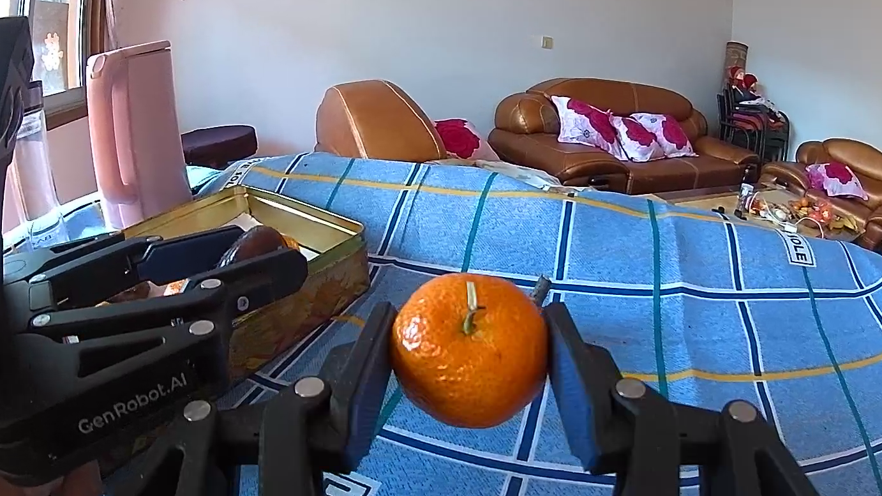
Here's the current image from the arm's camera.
**Question:** Could you tell me the width of the orange near column 470, row 360?
**Answer:** 0.041 meters

